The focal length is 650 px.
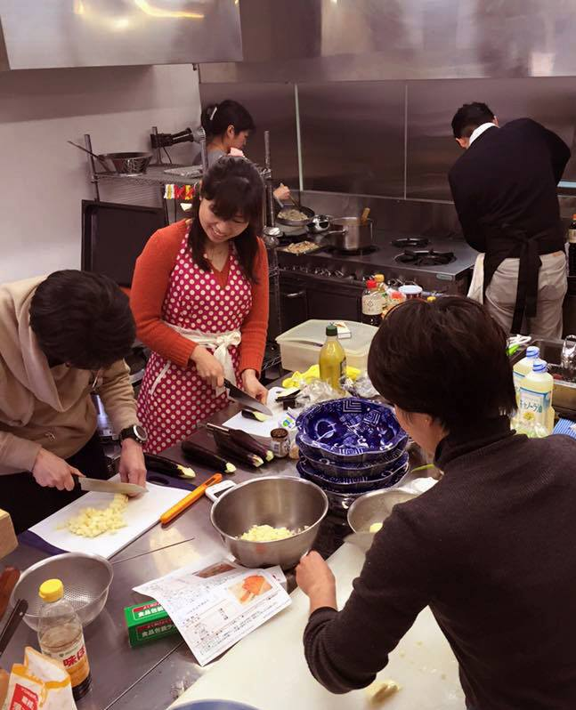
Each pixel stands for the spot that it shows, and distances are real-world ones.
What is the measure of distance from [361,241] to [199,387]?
2068 mm

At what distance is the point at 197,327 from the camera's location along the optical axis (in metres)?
2.29

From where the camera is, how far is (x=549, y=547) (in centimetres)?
89

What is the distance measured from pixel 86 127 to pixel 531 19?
8.33 ft

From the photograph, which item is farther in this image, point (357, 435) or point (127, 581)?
point (357, 435)

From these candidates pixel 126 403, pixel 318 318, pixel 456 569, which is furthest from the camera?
pixel 318 318

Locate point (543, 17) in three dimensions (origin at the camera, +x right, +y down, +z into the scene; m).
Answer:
(1.30, -1.72, 3.30)

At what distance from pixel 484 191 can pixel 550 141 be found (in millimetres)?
457

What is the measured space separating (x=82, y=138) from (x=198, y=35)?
92 cm

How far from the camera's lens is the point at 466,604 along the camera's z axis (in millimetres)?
899

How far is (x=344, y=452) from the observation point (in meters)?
1.53

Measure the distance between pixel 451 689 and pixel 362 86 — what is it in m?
4.04

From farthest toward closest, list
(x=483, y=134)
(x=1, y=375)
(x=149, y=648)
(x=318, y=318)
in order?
(x=318, y=318)
(x=483, y=134)
(x=1, y=375)
(x=149, y=648)

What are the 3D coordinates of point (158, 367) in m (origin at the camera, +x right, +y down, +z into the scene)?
(-0.47, 0.04, 2.35)

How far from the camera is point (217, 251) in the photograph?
2.27 meters

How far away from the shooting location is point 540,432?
5.72 feet

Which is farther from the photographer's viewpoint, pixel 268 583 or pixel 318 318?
pixel 318 318

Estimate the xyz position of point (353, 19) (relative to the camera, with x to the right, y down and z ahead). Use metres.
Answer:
(0.40, -2.04, 3.94)

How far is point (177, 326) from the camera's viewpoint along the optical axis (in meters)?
2.28

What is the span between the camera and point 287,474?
1748mm

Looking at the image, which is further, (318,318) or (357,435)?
(318,318)

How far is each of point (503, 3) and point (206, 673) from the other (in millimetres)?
3527

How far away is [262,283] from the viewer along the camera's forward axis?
2383mm
